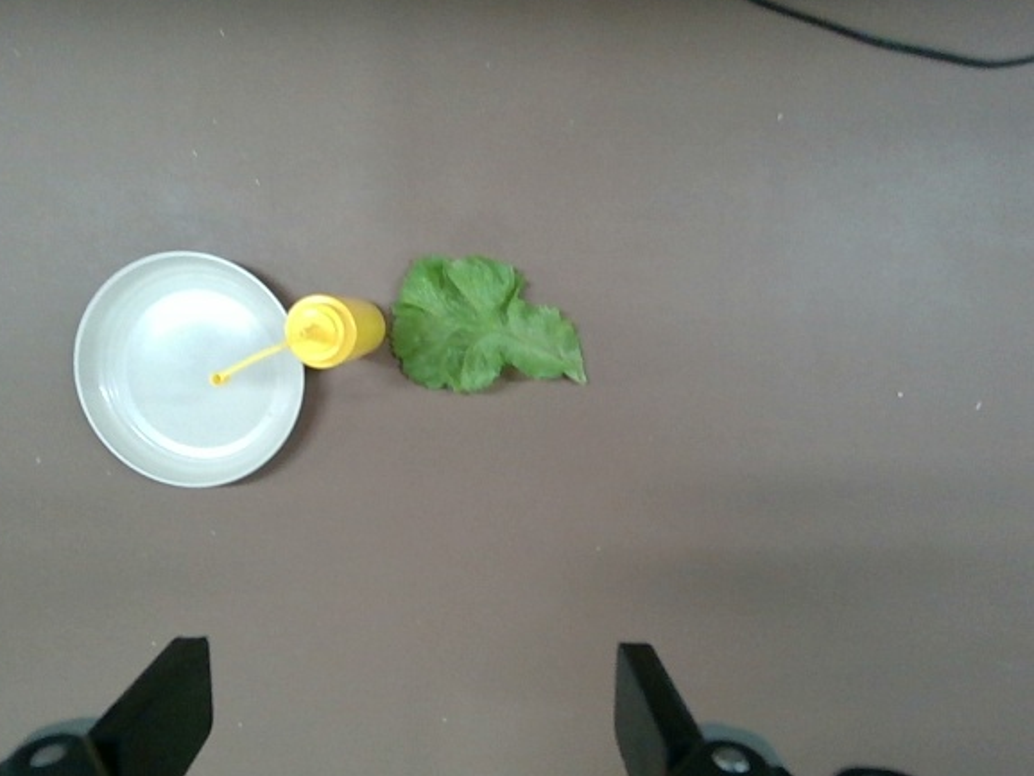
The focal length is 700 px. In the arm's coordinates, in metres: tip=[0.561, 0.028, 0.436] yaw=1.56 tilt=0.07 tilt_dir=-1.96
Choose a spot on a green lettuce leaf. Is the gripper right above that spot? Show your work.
Green lettuce leaf: at (482, 328)
Spot straight below the gripper: (480, 429)
Offset right in the image ≈ 0.004 m
Offset up in the image ≈ 0.086 m
Image right, in the arm's axes = (cos(yaw), sin(yaw)) = (cos(1.56), sin(1.56)) = (0.011, 1.000)
Image up, in the arm's axes = (-sin(yaw), cos(yaw)) = (-1.000, 0.011)
Move = offset right * image right + offset up * image up = 0.004 * (0.011, 1.000) + 0.086 * (-1.000, 0.011) = (-0.086, 0.005) m
New position = tip + move = (0.561, 0.028) + (-0.086, 0.005) = (0.475, 0.033) m
Length of the move = sqrt((-0.086)^2 + 0.005^2) = 0.086 m
Lined up (within 0.02 m)? 0.086 >= 0.02, so no
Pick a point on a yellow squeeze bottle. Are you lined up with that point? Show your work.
Yellow squeeze bottle: at (334, 328)
Spot straight below the gripper: (480, 429)
Offset right in the image ≈ -0.087 m
Offset up in the image ≈ 0.084 m
Image right, in the arm's axes = (cos(yaw), sin(yaw)) = (cos(1.56), sin(1.56)) = (0.011, 1.000)
Image up, in the arm's axes = (-sin(yaw), cos(yaw)) = (-1.000, 0.011)
Move = offset right * image right + offset up * image up = -0.087 * (0.011, 1.000) + 0.084 * (-1.000, 0.011) = (-0.085, -0.086) m
New position = tip + move = (0.561, 0.028) + (-0.085, -0.086) = (0.476, -0.058) m
Length of the move = sqrt((-0.085)^2 + (-0.086)^2) = 0.121 m
Lined up (within 0.02 m)? 0.121 >= 0.02, so no
